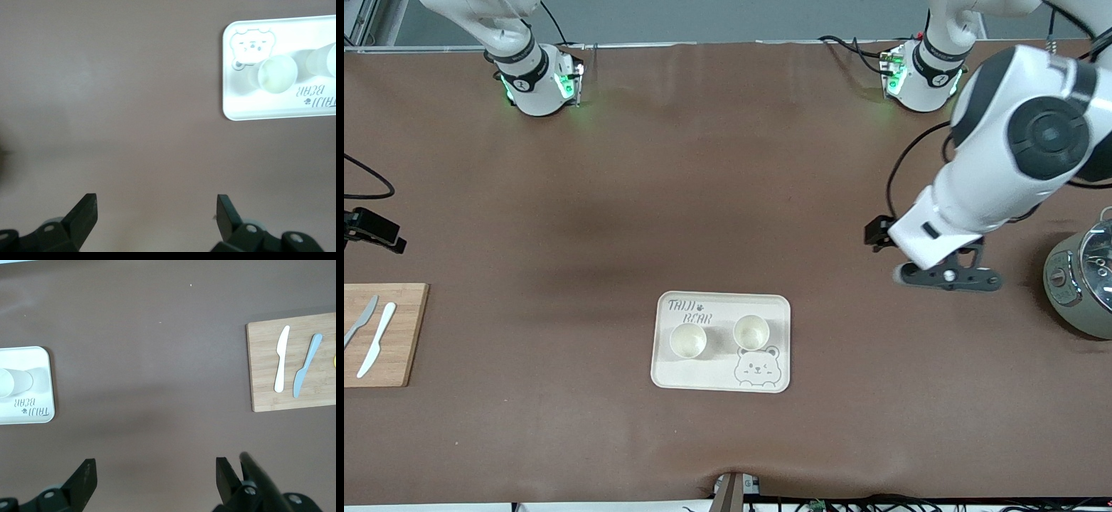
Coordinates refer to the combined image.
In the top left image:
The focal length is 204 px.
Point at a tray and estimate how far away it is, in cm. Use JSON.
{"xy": [231, 104], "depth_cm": 49.0}
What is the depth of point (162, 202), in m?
0.555
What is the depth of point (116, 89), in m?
0.486
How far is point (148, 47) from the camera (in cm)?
46.4
